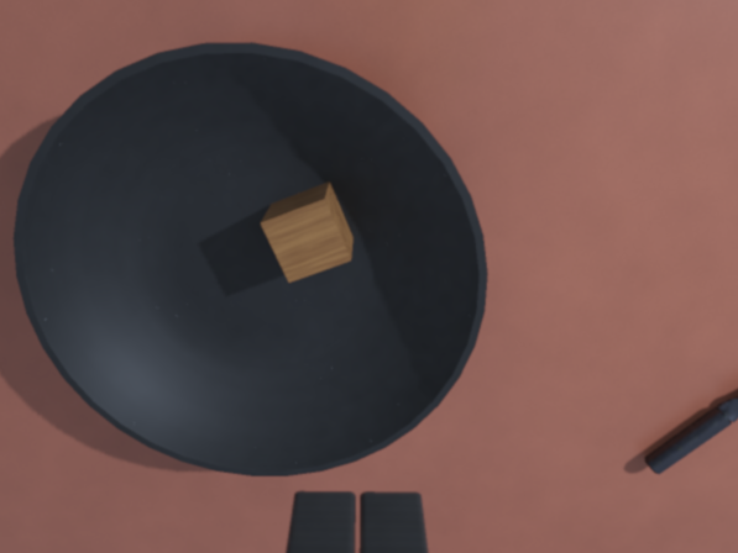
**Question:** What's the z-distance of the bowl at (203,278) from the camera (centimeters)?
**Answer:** Approx. 23.4 centimeters.

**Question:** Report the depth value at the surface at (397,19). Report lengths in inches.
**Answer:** Approx. 7.8 inches.

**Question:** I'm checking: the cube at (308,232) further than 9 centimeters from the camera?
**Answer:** Yep.

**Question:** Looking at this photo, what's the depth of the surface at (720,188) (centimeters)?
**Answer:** Approx. 22.2 centimeters.

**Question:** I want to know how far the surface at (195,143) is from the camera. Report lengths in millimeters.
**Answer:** Approx. 208 millimeters.

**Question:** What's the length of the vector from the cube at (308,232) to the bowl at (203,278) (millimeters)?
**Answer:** Approx. 60 millimeters.

